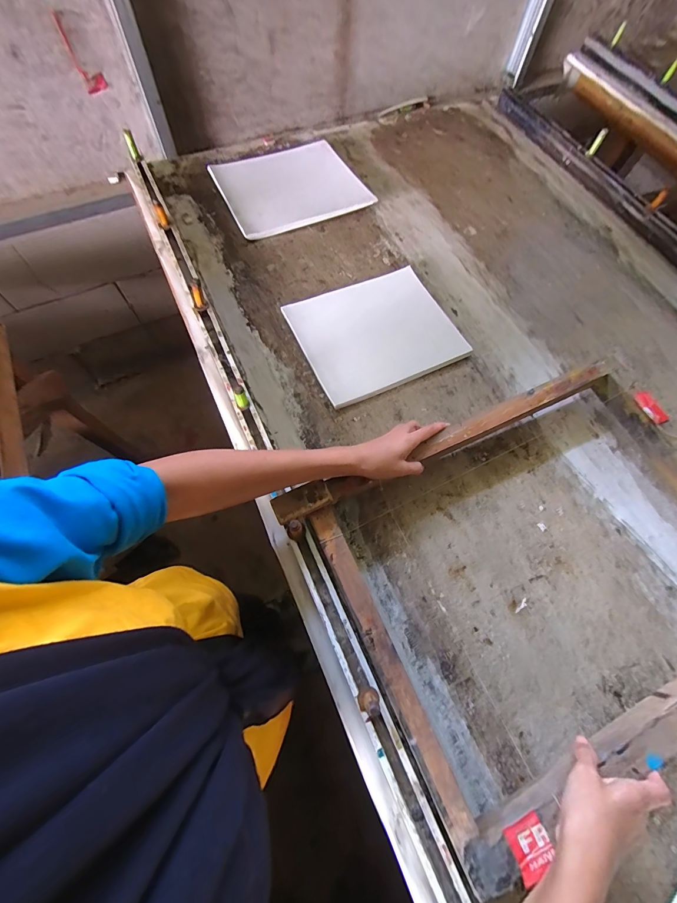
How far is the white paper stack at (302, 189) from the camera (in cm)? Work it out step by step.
Edge pixels: (208, 167), (376, 202)
Physical size: about 34.4 cm
Size in pixels = sqrt((376 - 208)^2 + (202 - 167)^2) = 172 px
Focal length: about 350 px
Distance from the camera = focal length * physical size / size in pixels = 350 * 34.4 / 172 = 70.0 cm
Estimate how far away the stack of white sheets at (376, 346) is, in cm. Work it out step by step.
Edge pixels: (307, 362), (440, 306)
Physical size: about 23.9 cm
Size in pixels = sqrt((440 - 307)^2 + (362 - 306)^2) = 144 px
Distance from the camera = focal length * physical size / size in pixels = 350 * 23.9 / 144 = 58.1 cm
